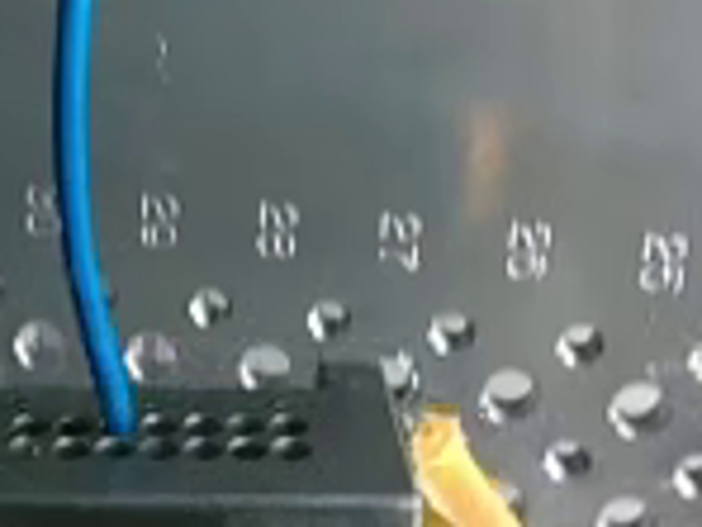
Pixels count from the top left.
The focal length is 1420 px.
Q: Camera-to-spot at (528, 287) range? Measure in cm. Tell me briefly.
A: The depth is 23 cm.
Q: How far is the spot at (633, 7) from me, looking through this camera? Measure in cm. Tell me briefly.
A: Depth: 22 cm.
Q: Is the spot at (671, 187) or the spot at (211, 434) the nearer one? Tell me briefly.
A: the spot at (211, 434)
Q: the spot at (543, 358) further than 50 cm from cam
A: no
